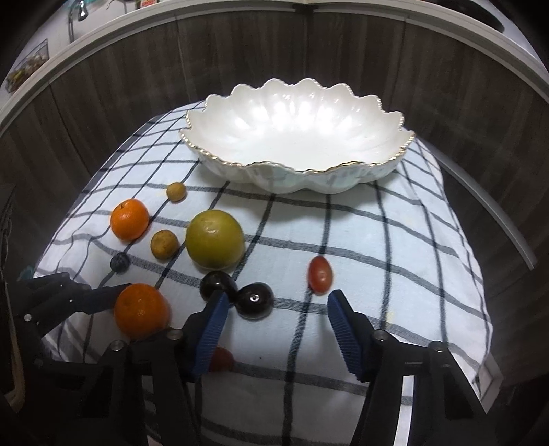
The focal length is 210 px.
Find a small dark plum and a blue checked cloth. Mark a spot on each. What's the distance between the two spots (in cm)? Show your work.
Small dark plum: pixel (254, 302), depth ≈ 13.5 cm
Blue checked cloth: pixel (391, 239), depth ≈ 18.3 cm
Difference in the image plane ≈ 13.2 cm
Depth difference = 18.3 - 13.5 = 4.8 cm
Straight-line distance = √(difference in the image plane² + depth difference²) = √(13.2² + 4.8²) = 14.0 cm
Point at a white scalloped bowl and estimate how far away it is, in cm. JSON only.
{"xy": [284, 138], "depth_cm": 28.9}
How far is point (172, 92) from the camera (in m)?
0.463
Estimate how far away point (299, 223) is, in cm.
20.1
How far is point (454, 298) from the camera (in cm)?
13.7
